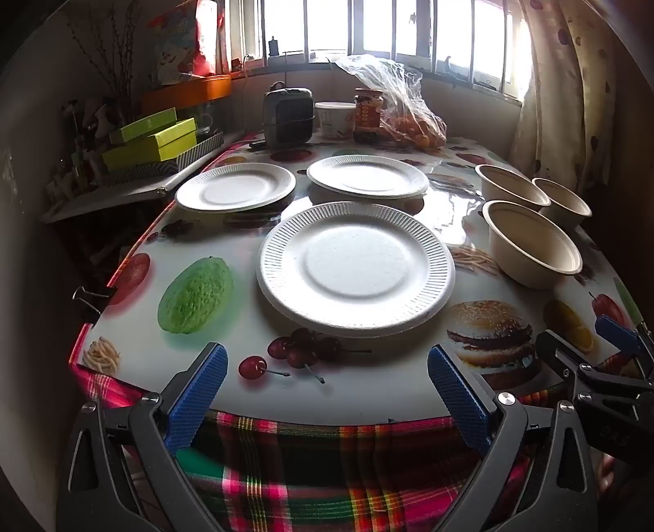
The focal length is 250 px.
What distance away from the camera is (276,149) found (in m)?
0.491

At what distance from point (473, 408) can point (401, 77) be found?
0.709 metres

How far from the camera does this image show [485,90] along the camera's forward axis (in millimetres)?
561

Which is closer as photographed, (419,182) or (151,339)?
(151,339)

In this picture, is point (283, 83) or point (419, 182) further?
point (283, 83)

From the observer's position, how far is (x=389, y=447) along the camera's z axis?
121 mm

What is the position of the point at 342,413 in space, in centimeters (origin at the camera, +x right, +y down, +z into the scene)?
(1.0, 8.2, 13.2)

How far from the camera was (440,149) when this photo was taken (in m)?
0.538

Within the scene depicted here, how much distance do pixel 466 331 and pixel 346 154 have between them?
407 mm

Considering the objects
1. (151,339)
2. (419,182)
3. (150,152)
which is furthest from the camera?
(150,152)

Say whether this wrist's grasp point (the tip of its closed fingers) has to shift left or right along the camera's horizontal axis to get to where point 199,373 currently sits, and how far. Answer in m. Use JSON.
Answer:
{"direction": "left", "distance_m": 0.048}

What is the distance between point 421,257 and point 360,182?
16.6cm

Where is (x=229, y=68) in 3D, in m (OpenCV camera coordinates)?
(-0.332, -0.719, 0.606)

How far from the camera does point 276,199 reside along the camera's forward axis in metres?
0.295

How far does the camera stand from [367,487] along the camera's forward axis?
0.378 ft

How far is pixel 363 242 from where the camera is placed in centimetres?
24.4

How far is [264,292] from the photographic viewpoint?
19.1 cm

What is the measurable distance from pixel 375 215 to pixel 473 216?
0.146 m

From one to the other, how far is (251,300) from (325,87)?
776 millimetres

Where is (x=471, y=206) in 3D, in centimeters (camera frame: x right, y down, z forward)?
(21.2, -9.8, 31.0)

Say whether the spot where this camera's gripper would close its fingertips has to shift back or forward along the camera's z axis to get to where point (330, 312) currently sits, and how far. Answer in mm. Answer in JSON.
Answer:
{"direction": "forward", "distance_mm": 48}

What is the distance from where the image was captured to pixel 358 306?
18.7 centimetres

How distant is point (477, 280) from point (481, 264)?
2.8 cm

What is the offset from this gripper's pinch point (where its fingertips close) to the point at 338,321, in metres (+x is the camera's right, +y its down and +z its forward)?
(0.009, -0.003, 0.036)

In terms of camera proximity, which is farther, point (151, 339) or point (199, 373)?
point (151, 339)

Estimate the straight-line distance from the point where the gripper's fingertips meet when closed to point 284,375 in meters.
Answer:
0.043

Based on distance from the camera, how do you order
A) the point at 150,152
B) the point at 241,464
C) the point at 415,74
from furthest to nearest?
the point at 415,74 > the point at 150,152 > the point at 241,464
